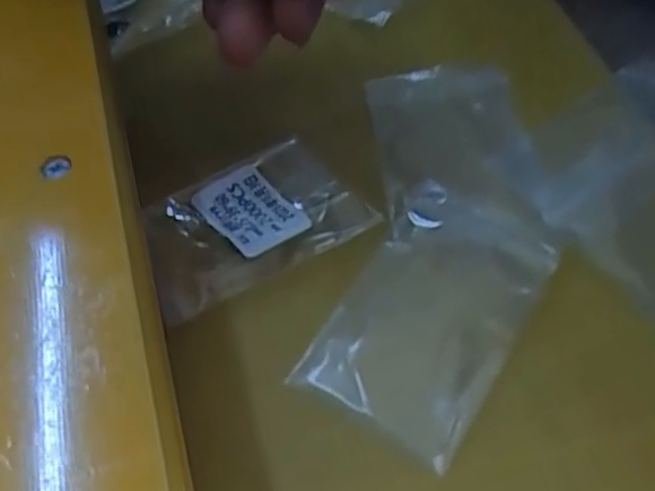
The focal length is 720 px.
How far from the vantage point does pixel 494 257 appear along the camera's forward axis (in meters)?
0.174

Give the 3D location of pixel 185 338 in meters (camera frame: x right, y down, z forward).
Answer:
(-0.032, 0.021, 0.162)

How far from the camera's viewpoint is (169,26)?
240 mm

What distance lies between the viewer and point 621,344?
15.7 cm

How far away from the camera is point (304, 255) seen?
0.583 feet

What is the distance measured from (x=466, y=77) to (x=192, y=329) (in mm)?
112

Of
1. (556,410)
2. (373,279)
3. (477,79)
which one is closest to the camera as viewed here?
(556,410)

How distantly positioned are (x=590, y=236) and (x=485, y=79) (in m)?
0.063

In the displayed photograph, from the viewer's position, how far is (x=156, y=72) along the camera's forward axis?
23.2 cm

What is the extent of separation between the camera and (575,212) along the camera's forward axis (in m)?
0.178

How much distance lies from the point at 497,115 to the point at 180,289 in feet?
0.333

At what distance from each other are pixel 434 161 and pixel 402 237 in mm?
26

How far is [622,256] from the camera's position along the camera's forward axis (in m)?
0.171

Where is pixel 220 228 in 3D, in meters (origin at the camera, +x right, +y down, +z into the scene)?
(-0.027, -0.004, 0.181)

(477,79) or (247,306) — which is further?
(477,79)

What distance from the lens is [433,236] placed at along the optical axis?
0.581 feet

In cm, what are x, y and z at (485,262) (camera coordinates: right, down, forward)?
(3.7, 0.4, 17.3)

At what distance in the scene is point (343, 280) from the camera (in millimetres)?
173

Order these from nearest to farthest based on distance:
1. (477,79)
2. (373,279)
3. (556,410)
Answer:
(556,410), (373,279), (477,79)

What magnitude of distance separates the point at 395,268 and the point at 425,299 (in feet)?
0.034

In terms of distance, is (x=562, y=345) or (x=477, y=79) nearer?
(x=562, y=345)
